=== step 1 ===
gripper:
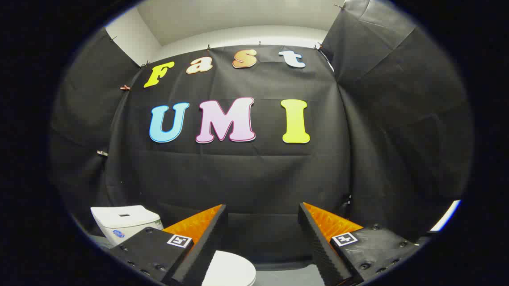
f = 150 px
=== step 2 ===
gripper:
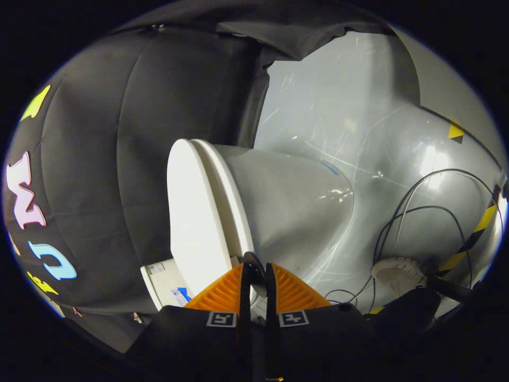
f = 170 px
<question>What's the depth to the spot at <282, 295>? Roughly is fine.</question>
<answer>88 mm</answer>
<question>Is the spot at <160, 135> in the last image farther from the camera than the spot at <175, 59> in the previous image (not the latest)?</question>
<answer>no</answer>
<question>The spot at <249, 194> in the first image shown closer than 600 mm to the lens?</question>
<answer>no</answer>
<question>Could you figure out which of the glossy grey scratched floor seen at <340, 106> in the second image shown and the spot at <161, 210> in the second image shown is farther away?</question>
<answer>the spot at <161, 210> in the second image shown</answer>
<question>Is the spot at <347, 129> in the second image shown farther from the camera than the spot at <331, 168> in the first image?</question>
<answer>no</answer>
